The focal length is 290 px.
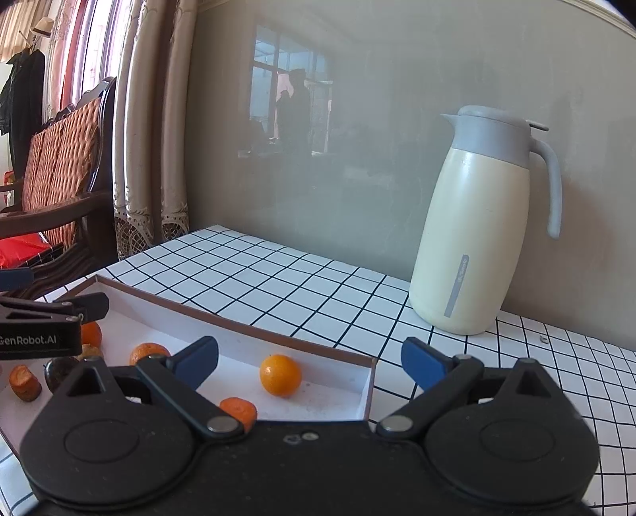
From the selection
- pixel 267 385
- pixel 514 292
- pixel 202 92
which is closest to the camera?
pixel 267 385

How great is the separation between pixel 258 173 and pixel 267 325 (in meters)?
0.341

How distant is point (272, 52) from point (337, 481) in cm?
61.2

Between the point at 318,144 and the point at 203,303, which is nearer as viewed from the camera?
the point at 203,303

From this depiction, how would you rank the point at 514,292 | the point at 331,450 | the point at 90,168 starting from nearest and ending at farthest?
the point at 331,450, the point at 514,292, the point at 90,168

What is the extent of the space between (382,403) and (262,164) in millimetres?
469

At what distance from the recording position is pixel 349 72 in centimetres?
40.4

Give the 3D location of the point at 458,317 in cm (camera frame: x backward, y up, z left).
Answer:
(-31.8, -5.7, -17.6)

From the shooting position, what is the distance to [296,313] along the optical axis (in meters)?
0.357

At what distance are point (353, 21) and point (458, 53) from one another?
7.19 inches

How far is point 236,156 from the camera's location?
0.565m

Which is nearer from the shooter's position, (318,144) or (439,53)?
(439,53)

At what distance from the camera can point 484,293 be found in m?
0.300

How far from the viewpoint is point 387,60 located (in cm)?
36.9

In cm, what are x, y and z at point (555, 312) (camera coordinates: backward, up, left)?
(-35.8, -7.1, -40.1)

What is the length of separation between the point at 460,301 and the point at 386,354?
10.8 centimetres

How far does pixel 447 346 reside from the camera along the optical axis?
1.028 feet

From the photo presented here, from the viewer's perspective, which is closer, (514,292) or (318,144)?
(514,292)

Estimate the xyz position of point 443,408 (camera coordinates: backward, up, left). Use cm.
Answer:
(-6.1, -3.4, -3.2)

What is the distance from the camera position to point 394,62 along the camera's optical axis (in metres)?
0.365

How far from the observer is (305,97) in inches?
17.94

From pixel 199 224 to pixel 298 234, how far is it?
10.95 inches

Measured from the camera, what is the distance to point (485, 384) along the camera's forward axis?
0.075m
